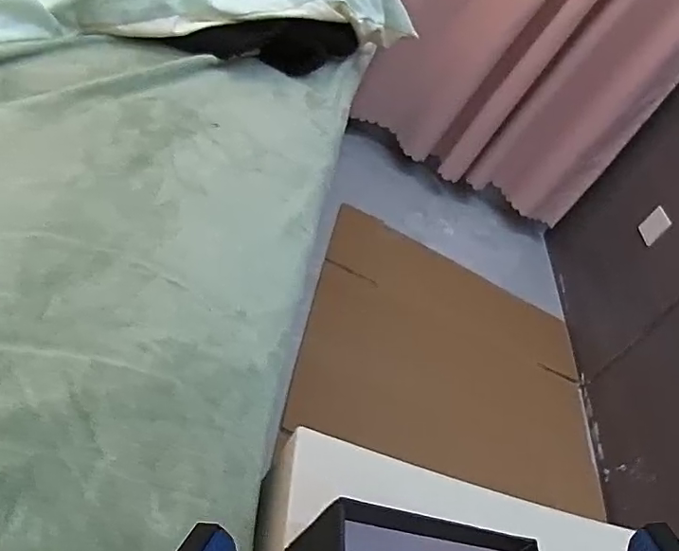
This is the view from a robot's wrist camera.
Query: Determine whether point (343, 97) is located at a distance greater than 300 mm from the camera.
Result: Yes
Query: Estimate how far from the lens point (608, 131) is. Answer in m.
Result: 1.482 m
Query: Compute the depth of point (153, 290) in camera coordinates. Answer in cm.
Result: 32.0 cm
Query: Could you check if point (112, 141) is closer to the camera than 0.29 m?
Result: No
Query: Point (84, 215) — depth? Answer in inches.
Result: 13.2 in
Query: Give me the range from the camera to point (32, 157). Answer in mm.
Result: 348 mm
